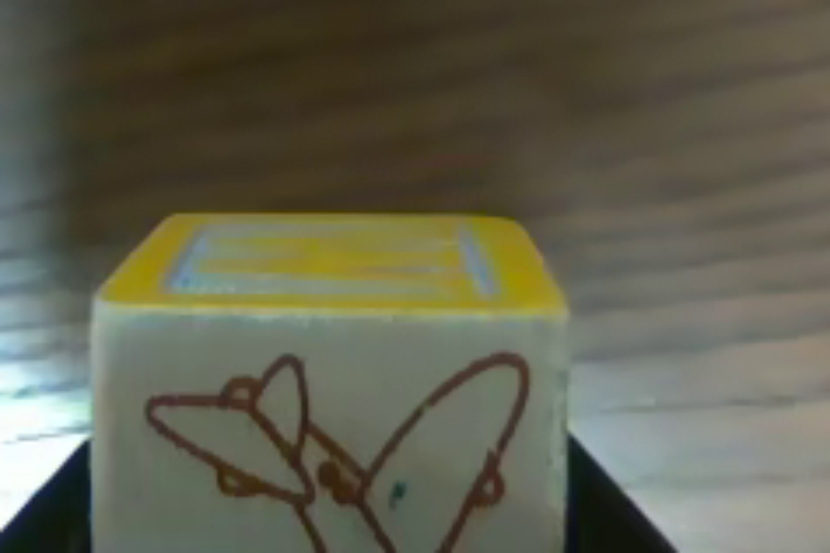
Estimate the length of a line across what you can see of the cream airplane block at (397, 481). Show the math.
True span ≈ 2.9 cm
Edge pixels: (92, 481), (565, 481)
Apparent span = 565 − 92 = 473 px
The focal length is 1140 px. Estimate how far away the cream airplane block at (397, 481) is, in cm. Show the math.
Distance from the camera = focal length × true span / apparent span = 1140 × 2.9 / 473 = 7.0 cm
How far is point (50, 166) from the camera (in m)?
0.12
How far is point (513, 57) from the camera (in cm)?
12.0
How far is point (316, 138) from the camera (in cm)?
12.1
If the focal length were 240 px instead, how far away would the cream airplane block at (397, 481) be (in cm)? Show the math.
Distance from the camera = focal length × true span / apparent span = 240 × 2.9 / 473 = 1.5 cm
